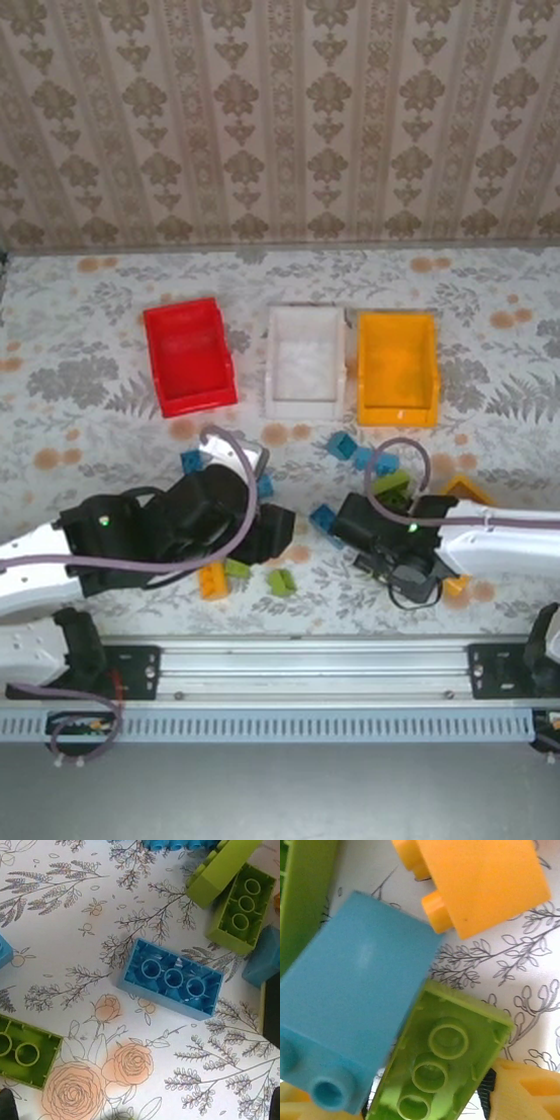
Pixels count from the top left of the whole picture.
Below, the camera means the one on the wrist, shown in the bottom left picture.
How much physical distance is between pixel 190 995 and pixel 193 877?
0.296 feet

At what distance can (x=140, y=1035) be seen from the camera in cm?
26.3

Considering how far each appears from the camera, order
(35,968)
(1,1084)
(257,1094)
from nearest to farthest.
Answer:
(1,1084), (35,968), (257,1094)

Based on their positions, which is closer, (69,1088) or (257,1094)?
(69,1088)

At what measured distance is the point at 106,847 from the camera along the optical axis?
28.9cm

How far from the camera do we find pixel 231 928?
0.28 meters

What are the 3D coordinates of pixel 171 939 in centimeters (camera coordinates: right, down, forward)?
(2.3, -3.0, 28.6)

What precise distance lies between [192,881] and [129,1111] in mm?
165

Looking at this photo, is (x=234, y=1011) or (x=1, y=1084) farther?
(x=234, y=1011)

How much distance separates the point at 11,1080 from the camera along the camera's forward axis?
215 mm

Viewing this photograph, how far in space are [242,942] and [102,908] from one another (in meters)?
0.10

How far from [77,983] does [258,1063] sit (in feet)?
0.46

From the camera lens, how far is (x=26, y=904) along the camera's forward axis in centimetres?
26.3

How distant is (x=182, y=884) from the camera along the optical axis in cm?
30.0

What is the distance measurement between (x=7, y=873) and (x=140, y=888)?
0.308 feet

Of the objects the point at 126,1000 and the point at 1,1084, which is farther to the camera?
the point at 126,1000

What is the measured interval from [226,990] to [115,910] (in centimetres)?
9.9

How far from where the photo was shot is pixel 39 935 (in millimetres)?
260

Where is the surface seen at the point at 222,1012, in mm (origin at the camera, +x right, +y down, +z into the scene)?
(58, 23, 283)

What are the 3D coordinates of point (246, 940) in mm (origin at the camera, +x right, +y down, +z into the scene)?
(78, -29, 285)

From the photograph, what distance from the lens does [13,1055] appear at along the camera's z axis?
220 millimetres

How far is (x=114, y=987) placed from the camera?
0.873 ft

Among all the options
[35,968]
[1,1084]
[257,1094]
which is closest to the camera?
[1,1084]
